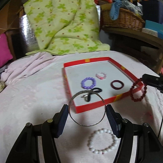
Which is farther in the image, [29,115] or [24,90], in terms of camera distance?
[24,90]

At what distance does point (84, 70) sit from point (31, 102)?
0.26m

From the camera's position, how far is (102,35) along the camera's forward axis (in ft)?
2.98

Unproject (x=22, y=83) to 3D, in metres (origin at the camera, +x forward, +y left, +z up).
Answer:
(0.330, 0.322, -0.008)

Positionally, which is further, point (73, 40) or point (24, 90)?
point (73, 40)

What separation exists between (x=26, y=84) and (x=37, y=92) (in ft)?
0.38

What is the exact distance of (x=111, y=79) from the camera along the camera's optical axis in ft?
0.94

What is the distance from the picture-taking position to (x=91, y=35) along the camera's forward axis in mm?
754

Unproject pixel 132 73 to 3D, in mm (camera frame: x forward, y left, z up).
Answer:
(339, -266, 48)

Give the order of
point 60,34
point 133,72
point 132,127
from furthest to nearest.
point 60,34 > point 133,72 > point 132,127

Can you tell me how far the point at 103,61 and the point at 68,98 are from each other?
0.29 m

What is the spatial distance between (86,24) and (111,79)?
2.617ft

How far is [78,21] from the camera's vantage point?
26.69 inches

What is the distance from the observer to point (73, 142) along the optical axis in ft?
0.44

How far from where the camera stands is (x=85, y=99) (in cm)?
22.1

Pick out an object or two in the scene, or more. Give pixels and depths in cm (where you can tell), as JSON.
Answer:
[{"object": "dark red bead bracelet", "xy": [138, 90]}, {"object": "silver bangle", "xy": [73, 100]}, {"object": "wicker basket", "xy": [121, 18]}, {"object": "pink bead bracelet", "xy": [101, 75]}, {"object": "white bead bracelet", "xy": [102, 141]}, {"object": "green clover quilt", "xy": [64, 27], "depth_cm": 68.6}]

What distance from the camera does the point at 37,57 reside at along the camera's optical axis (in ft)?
1.45

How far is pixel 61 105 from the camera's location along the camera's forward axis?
21.7cm
